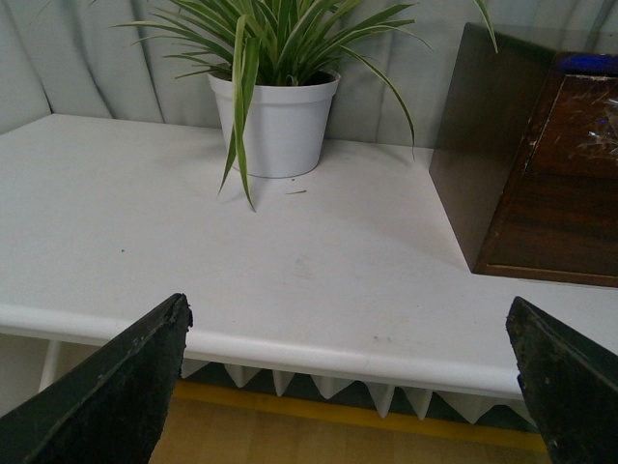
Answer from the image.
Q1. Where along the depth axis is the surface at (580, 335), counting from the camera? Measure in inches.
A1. 3 in

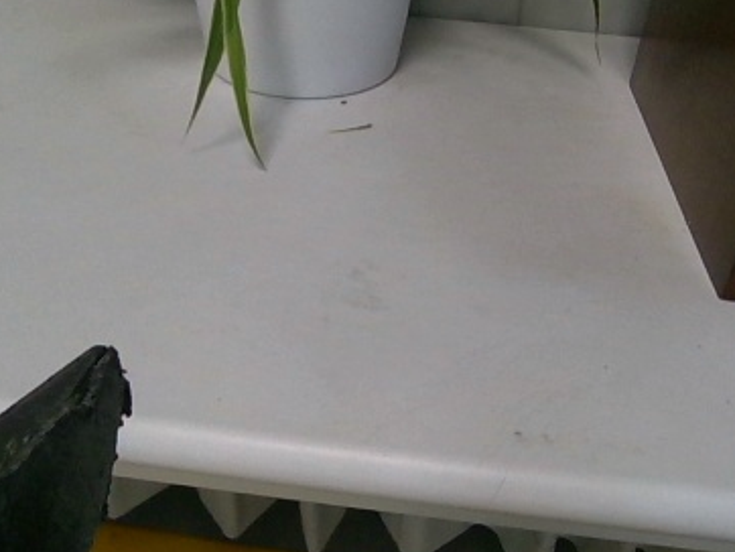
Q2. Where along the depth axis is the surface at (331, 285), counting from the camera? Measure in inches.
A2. 16 in

